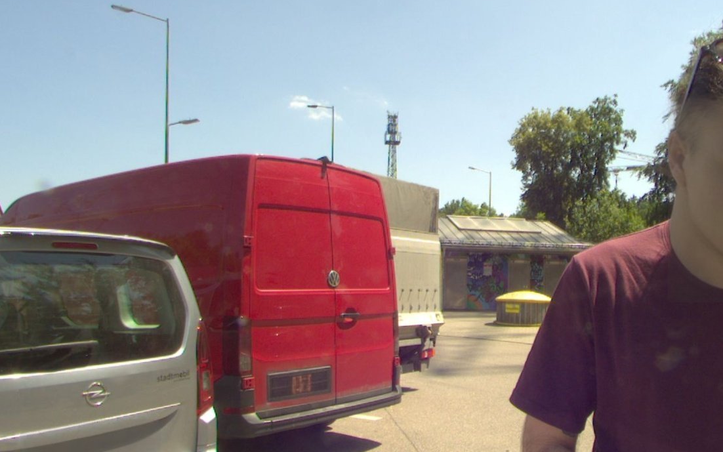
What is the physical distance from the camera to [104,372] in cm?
348

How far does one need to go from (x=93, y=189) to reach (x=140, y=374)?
3614mm

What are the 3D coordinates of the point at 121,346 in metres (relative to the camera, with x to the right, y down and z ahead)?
(-1.36, 0.65, 3.69)

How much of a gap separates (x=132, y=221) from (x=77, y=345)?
9.53ft

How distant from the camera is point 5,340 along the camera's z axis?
328 centimetres

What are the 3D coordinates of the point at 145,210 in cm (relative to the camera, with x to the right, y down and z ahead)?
(-196, -12, 595)

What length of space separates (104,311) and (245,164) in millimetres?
1486

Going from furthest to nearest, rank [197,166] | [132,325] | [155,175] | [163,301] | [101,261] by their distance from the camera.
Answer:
[155,175], [197,166], [132,325], [163,301], [101,261]

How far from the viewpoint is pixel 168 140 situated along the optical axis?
28.7 meters

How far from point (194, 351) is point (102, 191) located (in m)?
3.18

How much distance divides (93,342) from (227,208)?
1909 mm

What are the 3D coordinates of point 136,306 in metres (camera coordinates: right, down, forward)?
(-1.29, 0.44, 3.70)

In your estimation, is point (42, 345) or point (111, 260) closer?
point (42, 345)

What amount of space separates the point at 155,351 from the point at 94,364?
41cm

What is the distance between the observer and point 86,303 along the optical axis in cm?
354

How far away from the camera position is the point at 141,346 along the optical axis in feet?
12.3

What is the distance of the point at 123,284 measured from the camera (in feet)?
14.8

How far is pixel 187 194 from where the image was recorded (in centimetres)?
560

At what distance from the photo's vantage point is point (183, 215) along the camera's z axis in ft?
18.3

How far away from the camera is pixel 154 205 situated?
5.90 meters

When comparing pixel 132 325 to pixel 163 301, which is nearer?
pixel 163 301

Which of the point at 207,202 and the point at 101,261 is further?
the point at 207,202

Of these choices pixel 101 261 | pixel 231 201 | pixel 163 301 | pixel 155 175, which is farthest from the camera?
pixel 155 175
